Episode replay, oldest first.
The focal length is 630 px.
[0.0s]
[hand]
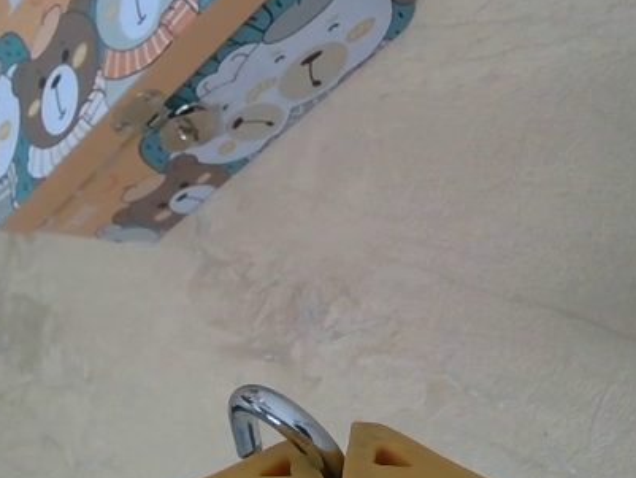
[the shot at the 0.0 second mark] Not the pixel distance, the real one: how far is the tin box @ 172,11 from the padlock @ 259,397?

13.9 cm

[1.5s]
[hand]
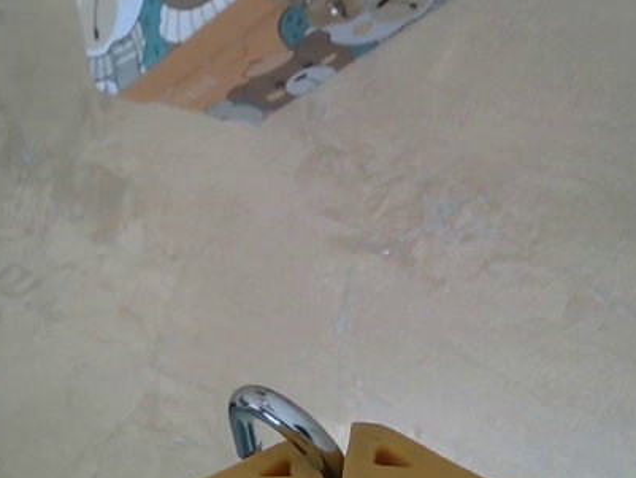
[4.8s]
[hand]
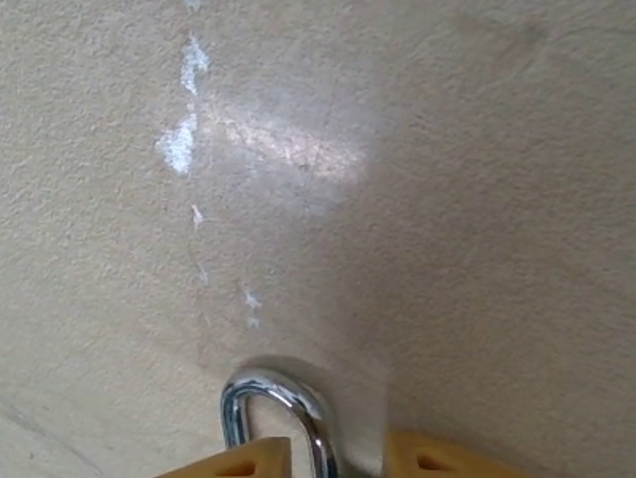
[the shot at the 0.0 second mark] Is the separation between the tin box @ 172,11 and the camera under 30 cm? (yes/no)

yes

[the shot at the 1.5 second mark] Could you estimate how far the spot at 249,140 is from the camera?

28.0 cm

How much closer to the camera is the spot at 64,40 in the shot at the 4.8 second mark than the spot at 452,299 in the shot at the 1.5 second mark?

13.7 cm

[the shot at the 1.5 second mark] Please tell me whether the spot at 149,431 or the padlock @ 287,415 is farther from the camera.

the spot at 149,431

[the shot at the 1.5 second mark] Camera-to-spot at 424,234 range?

22.9 cm

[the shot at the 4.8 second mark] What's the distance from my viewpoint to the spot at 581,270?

7.1 cm

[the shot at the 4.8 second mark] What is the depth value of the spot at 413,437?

8.9 cm

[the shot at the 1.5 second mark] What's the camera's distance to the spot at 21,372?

38.4 cm

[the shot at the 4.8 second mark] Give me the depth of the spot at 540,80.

6.3 cm

